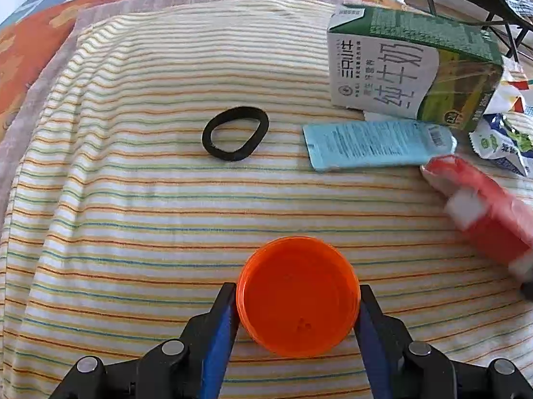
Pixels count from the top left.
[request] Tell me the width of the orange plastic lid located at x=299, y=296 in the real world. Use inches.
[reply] about 1.8 in
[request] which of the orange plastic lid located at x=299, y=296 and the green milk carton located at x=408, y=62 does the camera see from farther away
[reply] the green milk carton
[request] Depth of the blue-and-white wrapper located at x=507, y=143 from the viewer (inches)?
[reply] about 7.3 in
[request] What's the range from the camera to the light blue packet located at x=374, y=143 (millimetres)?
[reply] about 177 mm
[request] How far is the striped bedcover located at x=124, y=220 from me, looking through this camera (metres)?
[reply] about 0.136 m
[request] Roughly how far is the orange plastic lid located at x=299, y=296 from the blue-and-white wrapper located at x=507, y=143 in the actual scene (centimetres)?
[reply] about 20.4 cm
